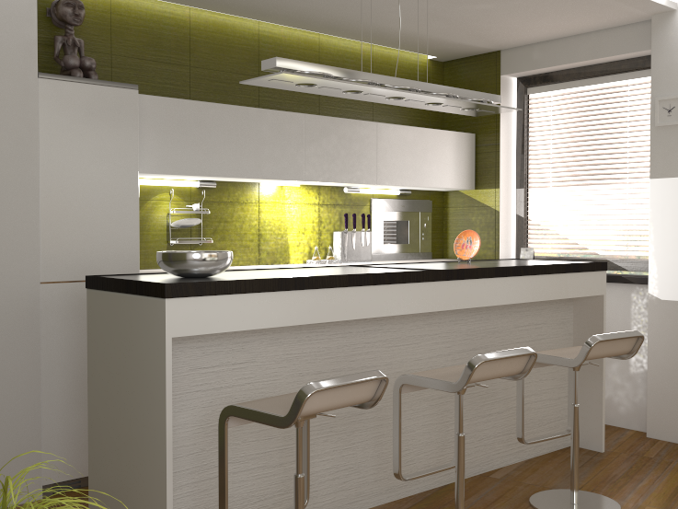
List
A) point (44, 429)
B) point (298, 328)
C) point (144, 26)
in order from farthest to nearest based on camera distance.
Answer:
1. point (144, 26)
2. point (44, 429)
3. point (298, 328)

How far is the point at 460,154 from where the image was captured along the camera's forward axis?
622cm

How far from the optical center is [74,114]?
405cm

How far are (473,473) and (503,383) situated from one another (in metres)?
0.52

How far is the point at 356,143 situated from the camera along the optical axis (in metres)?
5.50

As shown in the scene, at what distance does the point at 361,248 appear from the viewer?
19.1ft

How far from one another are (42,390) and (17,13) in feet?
5.96

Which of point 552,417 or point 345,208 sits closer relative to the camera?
point 552,417

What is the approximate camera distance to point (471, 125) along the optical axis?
20.9 feet

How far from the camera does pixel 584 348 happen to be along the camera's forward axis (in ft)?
11.9

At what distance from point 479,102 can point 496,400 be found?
1.62 m

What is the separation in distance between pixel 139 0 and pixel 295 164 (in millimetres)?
1343

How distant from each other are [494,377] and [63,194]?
2.27 metres

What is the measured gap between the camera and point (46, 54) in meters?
4.42

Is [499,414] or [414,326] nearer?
[414,326]

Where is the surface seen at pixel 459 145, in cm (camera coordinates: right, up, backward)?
(91, 82, -621)

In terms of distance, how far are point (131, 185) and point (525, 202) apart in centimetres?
318

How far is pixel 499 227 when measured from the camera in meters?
6.20

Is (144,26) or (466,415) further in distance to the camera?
(144,26)

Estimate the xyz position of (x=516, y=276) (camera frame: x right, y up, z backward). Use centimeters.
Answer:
(93, -12, -427)

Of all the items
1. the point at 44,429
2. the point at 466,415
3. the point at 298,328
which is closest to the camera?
the point at 298,328

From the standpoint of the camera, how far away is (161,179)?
4.88 m

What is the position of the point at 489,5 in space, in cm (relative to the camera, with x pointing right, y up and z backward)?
(91, 149, -492)
